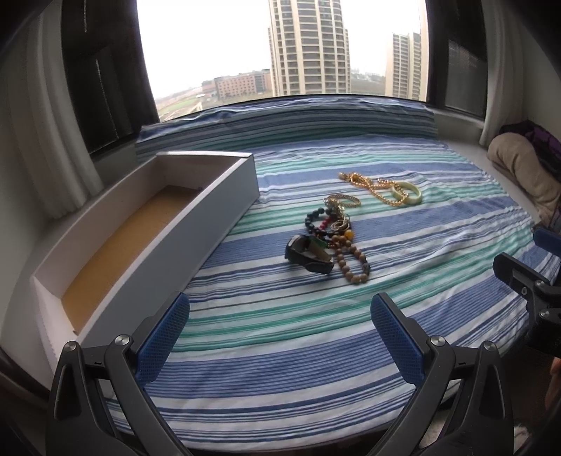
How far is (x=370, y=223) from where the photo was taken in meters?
0.379

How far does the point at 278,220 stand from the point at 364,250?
16.7 cm

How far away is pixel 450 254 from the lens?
0.297 metres

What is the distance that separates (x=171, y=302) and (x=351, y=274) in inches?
10.33

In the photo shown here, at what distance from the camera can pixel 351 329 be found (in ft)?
0.808

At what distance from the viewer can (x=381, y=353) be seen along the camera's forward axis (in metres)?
0.214

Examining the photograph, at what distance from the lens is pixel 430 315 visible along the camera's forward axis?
0.770ft

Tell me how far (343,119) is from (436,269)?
1.974 ft

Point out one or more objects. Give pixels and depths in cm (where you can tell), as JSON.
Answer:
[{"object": "black watch", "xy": [308, 258], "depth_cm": 30.2}, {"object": "striped bedsheet", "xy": [280, 315], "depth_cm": 27.3}, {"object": "striped bolster", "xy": [288, 122], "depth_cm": 66.3}, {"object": "pale jade bangle", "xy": [406, 192]}, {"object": "gold necklace", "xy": [377, 189]}, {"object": "gold chain bracelet", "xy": [342, 201]}]

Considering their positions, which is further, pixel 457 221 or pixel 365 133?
pixel 365 133

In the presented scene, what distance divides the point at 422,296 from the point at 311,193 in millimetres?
307

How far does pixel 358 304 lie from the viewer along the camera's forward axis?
27.0 centimetres

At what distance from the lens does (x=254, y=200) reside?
0.453 m

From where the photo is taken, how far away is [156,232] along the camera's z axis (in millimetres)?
419

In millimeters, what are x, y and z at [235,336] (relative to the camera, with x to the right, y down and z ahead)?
(-56, 135, 254)

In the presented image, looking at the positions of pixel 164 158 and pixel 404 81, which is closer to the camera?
pixel 164 158

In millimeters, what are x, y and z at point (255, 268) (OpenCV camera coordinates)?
(-35, 55, 333)

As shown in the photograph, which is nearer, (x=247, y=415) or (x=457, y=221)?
(x=247, y=415)
